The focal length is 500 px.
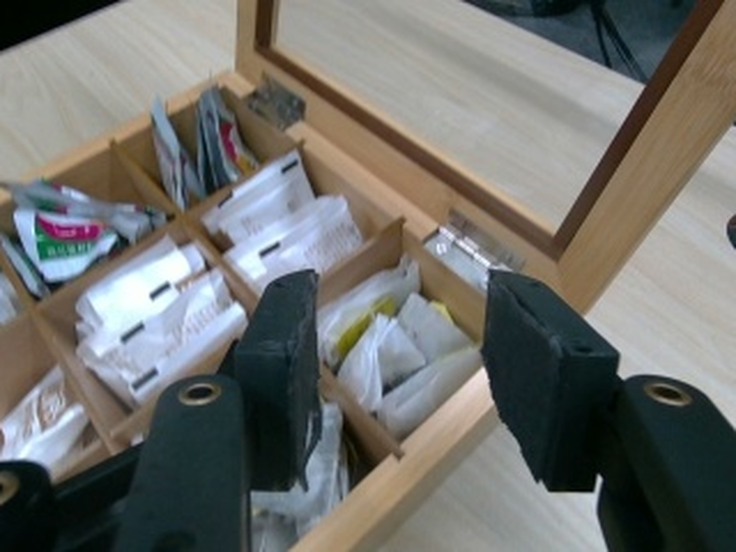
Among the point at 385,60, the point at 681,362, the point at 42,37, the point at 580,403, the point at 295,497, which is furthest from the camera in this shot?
the point at 42,37

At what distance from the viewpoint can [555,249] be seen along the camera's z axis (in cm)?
18.3

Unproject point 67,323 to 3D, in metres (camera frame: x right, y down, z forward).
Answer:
(-0.126, 0.020, 0.207)

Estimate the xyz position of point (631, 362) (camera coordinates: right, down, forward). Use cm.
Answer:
(13.4, 4.4, 25.7)

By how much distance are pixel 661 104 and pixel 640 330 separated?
15.9 centimetres

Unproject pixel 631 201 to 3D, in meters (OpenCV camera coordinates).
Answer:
(0.083, -0.023, 0.158)

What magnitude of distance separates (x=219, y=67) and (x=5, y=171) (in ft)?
0.583

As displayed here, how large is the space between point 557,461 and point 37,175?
26.0 centimetres

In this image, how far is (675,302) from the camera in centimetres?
27.7

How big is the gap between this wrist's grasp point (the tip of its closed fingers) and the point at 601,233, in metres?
0.093

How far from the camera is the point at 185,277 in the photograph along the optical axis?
0.220 metres

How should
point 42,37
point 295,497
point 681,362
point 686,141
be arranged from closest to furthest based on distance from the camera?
point 686,141 → point 295,497 → point 681,362 → point 42,37

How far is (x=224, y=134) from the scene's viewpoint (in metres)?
0.263

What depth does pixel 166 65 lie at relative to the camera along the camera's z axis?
413 mm

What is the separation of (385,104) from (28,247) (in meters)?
0.254

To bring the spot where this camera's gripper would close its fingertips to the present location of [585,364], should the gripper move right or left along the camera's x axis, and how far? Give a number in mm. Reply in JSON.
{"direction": "right", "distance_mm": 22}

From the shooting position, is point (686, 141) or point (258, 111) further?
point (258, 111)

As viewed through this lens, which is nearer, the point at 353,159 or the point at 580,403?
the point at 580,403

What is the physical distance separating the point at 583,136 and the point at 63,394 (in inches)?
13.63

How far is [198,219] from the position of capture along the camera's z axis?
0.739 ft

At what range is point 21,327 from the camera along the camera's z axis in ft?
0.642

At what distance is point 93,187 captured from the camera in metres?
0.255

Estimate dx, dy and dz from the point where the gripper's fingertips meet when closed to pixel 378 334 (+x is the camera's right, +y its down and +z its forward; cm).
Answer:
(-0.3, 1.5, 7.4)

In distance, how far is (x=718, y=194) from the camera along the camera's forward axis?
1.049 feet

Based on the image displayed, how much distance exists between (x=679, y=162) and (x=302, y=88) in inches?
6.80

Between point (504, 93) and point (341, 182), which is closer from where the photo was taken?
point (341, 182)

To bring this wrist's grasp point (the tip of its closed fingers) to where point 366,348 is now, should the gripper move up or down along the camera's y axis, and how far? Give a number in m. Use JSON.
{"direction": "down", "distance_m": 0.020}
